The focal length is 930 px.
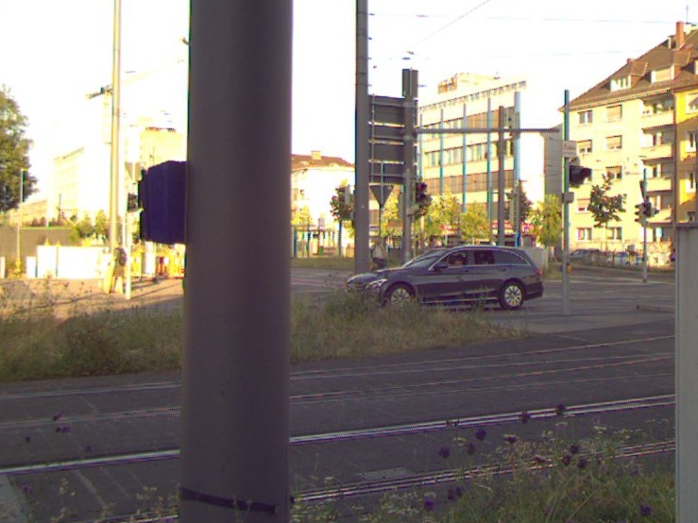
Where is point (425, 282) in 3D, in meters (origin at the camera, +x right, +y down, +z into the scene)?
(1.71, 0.44, 20.36)

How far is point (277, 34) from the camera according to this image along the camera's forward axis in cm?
234

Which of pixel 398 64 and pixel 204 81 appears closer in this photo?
pixel 204 81

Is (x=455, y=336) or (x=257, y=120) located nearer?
(x=257, y=120)

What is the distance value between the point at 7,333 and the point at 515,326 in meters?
7.52

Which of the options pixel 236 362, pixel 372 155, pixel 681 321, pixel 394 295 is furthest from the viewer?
pixel 372 155

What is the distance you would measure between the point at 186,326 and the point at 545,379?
629cm

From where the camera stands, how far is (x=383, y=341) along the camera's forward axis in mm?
12679

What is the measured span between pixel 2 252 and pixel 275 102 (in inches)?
1780

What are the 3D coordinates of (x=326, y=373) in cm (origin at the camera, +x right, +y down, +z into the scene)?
(-22, 114, 1000)

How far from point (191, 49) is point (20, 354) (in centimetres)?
897

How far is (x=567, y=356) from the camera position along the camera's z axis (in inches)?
450

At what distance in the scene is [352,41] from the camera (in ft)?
90.6

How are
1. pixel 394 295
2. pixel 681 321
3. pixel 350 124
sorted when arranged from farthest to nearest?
pixel 350 124
pixel 394 295
pixel 681 321

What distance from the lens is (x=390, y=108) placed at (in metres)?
30.2

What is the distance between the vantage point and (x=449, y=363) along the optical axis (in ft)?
35.5

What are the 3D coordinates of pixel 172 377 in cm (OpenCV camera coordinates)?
(-180, 114, 984)

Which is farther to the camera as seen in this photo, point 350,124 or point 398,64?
point 398,64

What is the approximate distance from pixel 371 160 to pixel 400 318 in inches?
592

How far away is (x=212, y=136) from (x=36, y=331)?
34.6 ft

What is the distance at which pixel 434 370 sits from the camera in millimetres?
10203

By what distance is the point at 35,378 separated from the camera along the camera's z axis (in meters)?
9.79

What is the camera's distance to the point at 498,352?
38.6 ft
